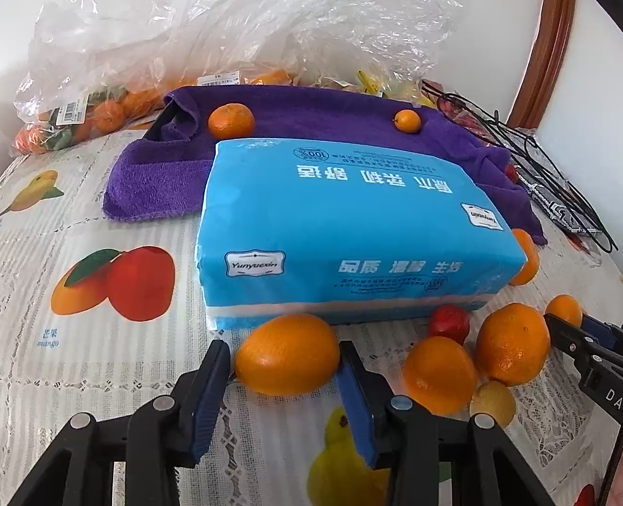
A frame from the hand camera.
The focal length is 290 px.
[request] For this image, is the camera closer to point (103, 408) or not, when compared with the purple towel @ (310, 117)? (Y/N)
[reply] Y.
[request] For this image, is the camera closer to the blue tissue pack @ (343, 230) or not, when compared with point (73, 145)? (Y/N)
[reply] Y.
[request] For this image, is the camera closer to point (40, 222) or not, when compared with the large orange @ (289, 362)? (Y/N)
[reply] N.
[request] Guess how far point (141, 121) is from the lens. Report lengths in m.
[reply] ~0.299 meters.
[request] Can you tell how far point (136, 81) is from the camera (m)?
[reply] ~0.269 meters.
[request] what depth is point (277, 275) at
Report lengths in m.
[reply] ~0.099 meters.
